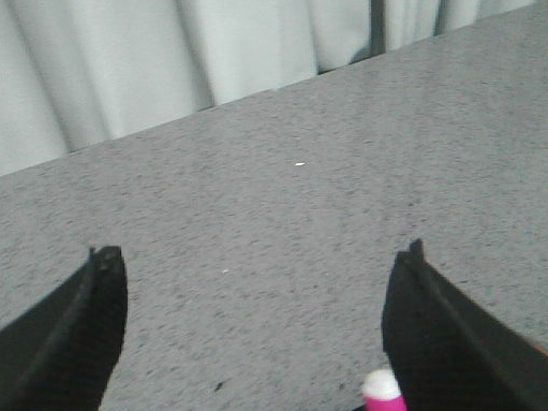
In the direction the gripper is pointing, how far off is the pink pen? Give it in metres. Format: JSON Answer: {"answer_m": 0.053}
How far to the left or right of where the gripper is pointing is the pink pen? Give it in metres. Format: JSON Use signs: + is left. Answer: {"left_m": -0.047}
